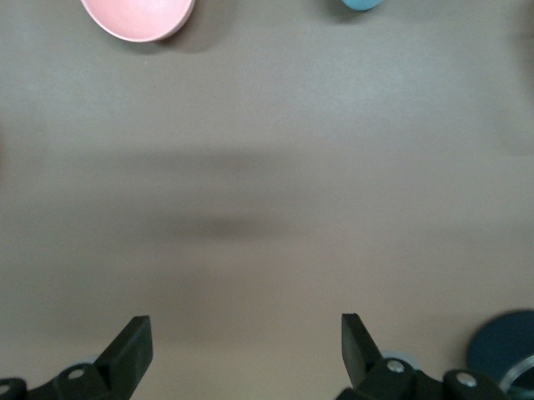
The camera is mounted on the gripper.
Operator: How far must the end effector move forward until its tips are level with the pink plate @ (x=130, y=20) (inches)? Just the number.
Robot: 10.0
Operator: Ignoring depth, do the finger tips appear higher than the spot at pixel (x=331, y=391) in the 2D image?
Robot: yes
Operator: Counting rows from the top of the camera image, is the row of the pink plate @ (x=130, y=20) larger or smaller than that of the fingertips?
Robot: smaller
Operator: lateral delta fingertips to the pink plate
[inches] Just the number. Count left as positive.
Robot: +6.0
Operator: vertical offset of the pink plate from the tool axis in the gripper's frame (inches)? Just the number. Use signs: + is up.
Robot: +9.9
